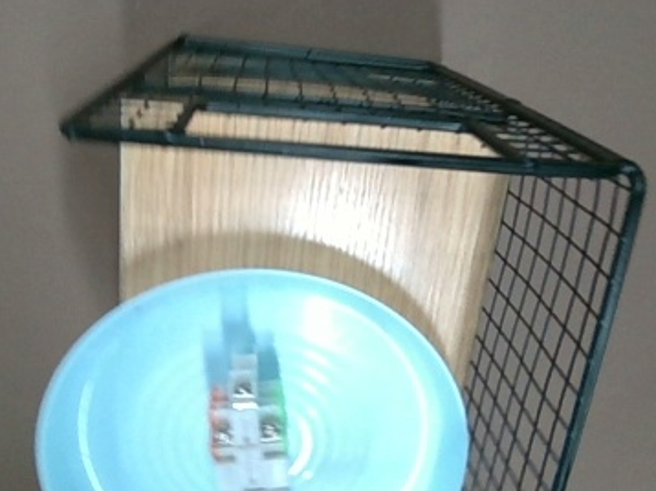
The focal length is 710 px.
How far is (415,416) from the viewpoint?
315 millimetres

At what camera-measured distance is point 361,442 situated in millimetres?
322

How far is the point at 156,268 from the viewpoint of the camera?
289 mm

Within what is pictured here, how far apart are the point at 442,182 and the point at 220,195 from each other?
0.089 metres

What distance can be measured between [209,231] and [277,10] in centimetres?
17.6

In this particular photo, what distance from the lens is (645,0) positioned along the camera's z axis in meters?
0.421

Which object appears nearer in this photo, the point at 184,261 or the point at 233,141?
the point at 233,141

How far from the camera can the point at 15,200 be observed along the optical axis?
430mm

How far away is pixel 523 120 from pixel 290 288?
0.366 ft

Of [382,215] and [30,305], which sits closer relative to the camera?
[382,215]

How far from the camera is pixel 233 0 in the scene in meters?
0.404

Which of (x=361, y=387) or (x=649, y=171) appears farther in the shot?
(x=649, y=171)

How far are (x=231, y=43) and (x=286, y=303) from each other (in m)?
0.186

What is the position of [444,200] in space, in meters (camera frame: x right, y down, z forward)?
(0.047, -0.018, 0.290)

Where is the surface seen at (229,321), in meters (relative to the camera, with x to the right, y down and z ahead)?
(-0.041, 0.032, 0.295)

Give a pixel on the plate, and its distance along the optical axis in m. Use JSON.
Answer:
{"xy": [147, 469], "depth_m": 0.319}

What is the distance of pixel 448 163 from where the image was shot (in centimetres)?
19.4

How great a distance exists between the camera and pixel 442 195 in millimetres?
290
